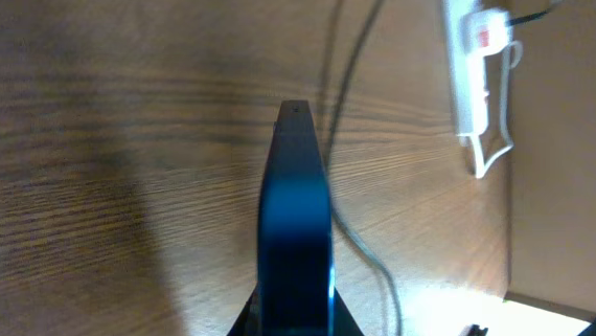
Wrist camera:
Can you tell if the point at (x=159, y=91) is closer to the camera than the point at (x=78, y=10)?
no
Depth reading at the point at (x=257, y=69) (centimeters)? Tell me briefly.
Looks like 18.3 centimeters.
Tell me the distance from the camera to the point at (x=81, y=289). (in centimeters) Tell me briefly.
12.1 centimeters or so.
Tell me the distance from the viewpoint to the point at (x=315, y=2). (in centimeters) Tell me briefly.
Maybe 22.0 centimeters.
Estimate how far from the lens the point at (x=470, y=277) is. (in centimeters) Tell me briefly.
Roughly 51.1 centimeters from the viewpoint.
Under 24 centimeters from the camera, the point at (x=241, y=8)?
yes
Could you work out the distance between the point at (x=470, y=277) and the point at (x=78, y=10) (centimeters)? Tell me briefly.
About 56.4 centimeters apart.
